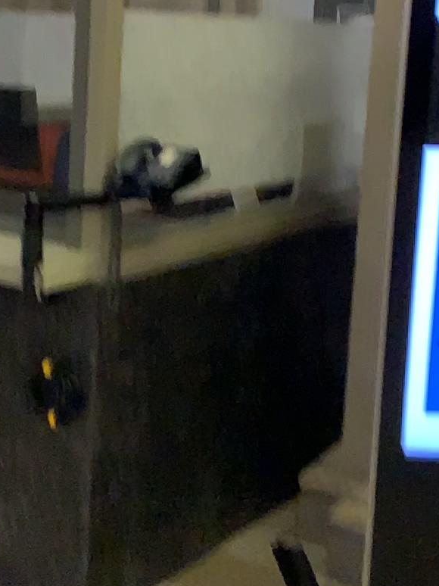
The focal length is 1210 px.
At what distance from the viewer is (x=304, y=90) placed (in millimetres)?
3942

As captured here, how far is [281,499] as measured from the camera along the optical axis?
3965mm

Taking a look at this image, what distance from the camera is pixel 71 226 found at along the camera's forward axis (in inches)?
113

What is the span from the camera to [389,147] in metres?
2.63

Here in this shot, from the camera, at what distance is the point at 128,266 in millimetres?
2957

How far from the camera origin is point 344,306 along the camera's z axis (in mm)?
3730

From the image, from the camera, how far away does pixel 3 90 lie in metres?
4.67

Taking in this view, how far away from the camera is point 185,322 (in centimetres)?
332

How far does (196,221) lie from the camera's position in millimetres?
3241
